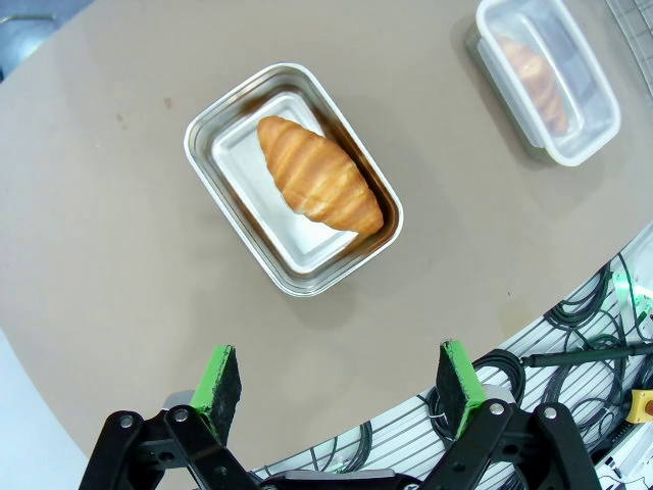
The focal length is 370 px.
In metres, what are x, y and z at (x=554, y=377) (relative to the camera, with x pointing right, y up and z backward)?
(0.413, -0.229, -0.552)

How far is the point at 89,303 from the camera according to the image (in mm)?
361

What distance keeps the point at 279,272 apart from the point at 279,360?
103 mm

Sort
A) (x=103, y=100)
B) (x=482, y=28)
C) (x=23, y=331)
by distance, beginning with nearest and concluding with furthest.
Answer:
(x=482, y=28) < (x=103, y=100) < (x=23, y=331)

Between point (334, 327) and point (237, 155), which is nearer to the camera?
point (237, 155)

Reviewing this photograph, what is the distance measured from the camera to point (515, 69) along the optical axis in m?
0.306

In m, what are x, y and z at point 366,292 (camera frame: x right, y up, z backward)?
(0.042, -0.043, -0.375)

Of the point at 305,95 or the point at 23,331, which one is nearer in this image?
the point at 305,95

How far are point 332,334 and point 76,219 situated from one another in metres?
0.312

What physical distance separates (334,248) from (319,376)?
0.461ft

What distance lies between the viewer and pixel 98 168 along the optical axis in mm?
341

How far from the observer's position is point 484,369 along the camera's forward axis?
54.0cm

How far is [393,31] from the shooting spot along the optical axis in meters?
0.339

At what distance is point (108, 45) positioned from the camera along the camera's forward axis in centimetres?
32.1

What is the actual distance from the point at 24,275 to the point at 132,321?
167mm

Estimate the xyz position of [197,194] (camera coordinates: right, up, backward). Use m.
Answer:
(-0.128, 0.056, -0.352)

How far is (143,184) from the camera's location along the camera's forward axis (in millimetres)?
347

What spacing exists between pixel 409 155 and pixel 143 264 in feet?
0.979

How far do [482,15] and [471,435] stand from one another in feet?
1.162

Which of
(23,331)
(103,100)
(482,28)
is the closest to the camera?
(482,28)

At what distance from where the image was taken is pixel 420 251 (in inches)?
14.64

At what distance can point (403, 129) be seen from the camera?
0.354m

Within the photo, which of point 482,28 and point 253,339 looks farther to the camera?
point 253,339
